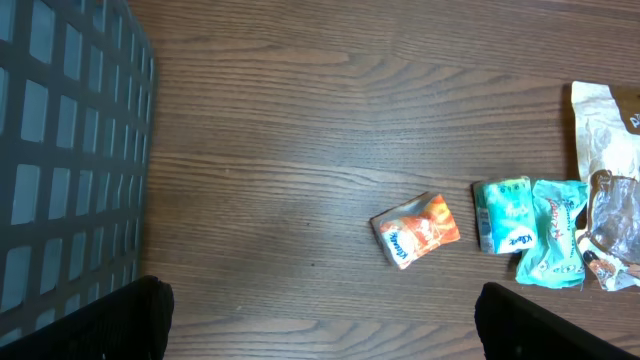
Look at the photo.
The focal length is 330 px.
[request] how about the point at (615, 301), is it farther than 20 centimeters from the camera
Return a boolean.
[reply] true
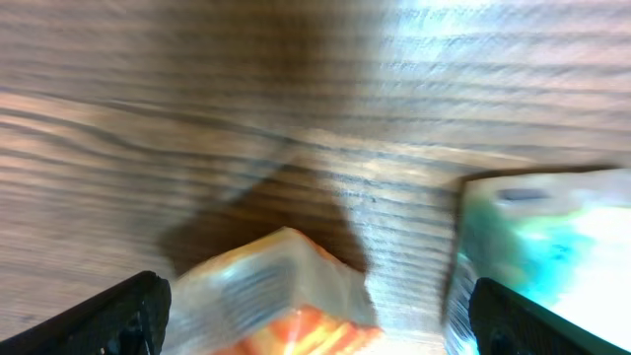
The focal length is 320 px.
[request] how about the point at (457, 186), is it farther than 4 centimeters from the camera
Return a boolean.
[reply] true
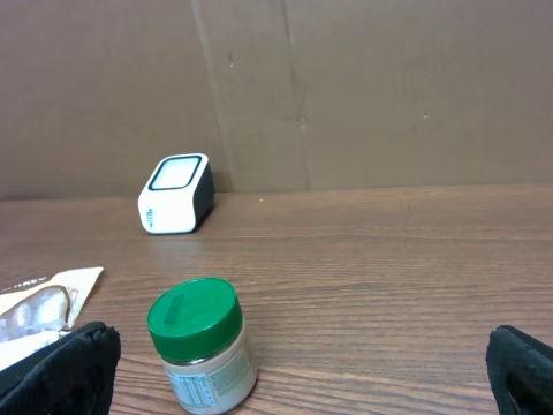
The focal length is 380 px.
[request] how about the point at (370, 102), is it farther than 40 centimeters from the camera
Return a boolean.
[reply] true
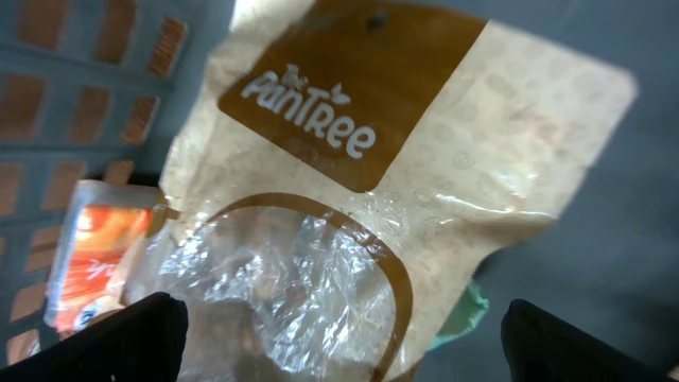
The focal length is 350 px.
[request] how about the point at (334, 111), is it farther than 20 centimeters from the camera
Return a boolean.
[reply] false
